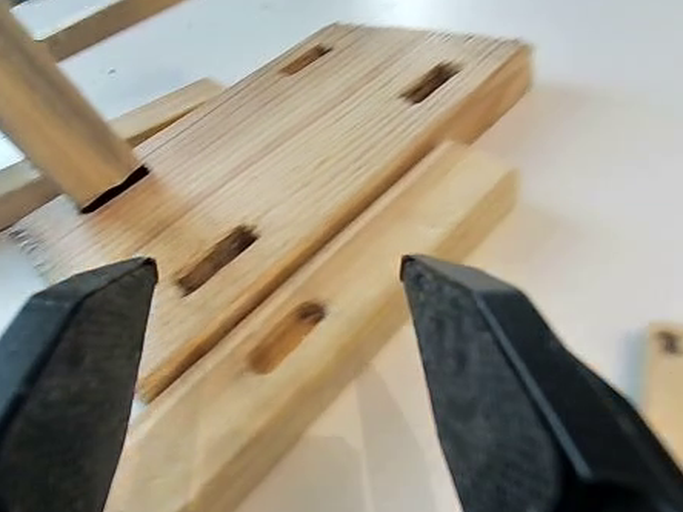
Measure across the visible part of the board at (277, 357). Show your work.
Real span ≈ 3.5 cm
Edges: (241, 323), (327, 403)
Apparent span = √((327 - 241)² + (403 - 323)²) = 117 px
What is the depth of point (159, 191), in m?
0.205
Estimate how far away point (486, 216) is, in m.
0.171
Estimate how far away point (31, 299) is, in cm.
7.3
